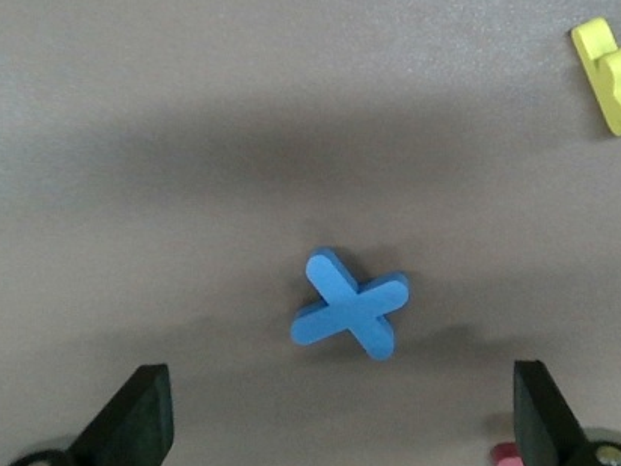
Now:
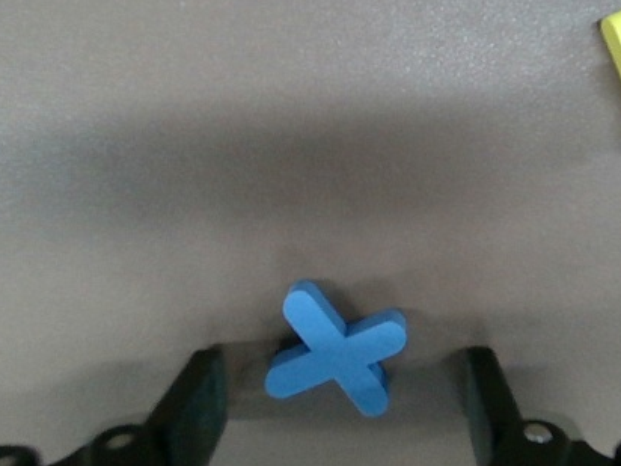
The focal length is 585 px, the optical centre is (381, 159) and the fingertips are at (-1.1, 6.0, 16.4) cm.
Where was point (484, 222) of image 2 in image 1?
[474, 199]
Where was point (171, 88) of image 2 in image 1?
[211, 86]
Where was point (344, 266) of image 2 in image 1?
[356, 235]
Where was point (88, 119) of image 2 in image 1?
[142, 113]
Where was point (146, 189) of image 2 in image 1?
[191, 171]
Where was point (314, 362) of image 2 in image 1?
[331, 315]
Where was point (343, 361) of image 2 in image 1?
[355, 314]
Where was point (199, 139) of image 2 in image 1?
[235, 129]
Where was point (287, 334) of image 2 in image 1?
[309, 291]
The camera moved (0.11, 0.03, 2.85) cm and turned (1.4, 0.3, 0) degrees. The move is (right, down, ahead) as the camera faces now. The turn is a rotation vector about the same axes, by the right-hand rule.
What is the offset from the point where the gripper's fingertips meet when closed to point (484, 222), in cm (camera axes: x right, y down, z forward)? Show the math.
In image 1: (474, 199)
Lens distortion: small
Corrected for the turn = (474, 199) rotated by (-1.4, -0.3, 0) degrees = (471, 213)
Disparity in x = 471 − 484 = -13 px
Pixels from centre = 471 − 381 = 90 px
Depth = (focal length × move right − pixels from centre × move ahead) ÷ disparity = (585 × 0.11 − 90 × 2.85) ÷ (-13) = (64.35 − 256.5) ÷ (-13) = -192.15 ÷ (-13) = 14.8 cm
Right of the camera = (x − centre x) × depth ÷ focal length = (484 − 381) × 14.8 ÷ 585 = 2.6 cm
Down from the camera = (y − centre y) × depth ÷ focal length = (222 − 159) × 14.8 ÷ 585 = 1.6 cm
Offset = (right, down, depth) − fingertips = (2.6, 1.6, 14.8) − (-1.1, 6.0, 16.4) = (3.7, -4.4, -1.6) cm
Between the fingers? no
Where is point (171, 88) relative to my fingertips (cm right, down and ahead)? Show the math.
In image 1: (211, 86)
Lens distortion: small
Corrected for the turn = (211, 86) rotated by (-1.4, -0.3, 0) degrees = (208, 100)
Disparity in x = 208 − 171 = 37 px
Pixels from centre = 208 − 381 = -173 px
Depth = (focal length × move right − pixels from centre × move ahead) ÷ disparity = (585 × 0.11 − (-173) × 2.85) ÷ 37 = (64.35 − (-493.05)) ÷ 37 = 557.4 ÷ 37 = 15.1 cm
Right of the camera = (x − centre x) × depth ÷ focal length = (171 − 381) × 15.1 ÷ 585 = -5.4 cm
Down from the camera = (y − centre y) × depth ÷ focal length = (88 − 159) × 15.1 ÷ 585 = -1.8 cm
Offset = (right, down, depth) − fingertips = (-5.4, -1.8, 15.1) − (-1.1, 6.0, 16.4) = (-4.3, -7.8, -1.3) cm
Between the fingers? no
